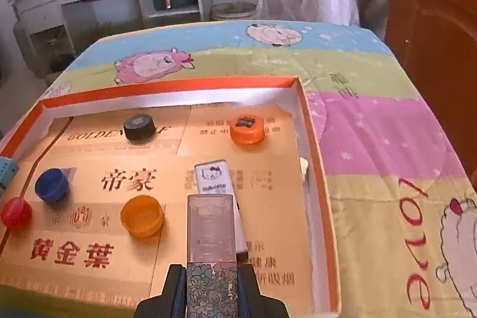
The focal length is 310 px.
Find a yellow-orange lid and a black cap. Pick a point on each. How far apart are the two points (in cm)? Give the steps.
Yellow-orange lid: pixel (248, 126), depth ≈ 25.7 cm
Black cap: pixel (140, 128), depth ≈ 27.7 cm
Difference across the image ≈ 9.8 cm
Depth difference = 27.7 − 25.7 = 2.0 cm
Straight-line distance = √(difference across the image² + depth difference²) = √(9.8² + 2.0²) = 10.0 cm
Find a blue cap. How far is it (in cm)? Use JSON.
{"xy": [51, 186], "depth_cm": 23.9}
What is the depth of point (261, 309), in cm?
8.6
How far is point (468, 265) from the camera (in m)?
0.167
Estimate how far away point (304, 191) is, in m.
0.222
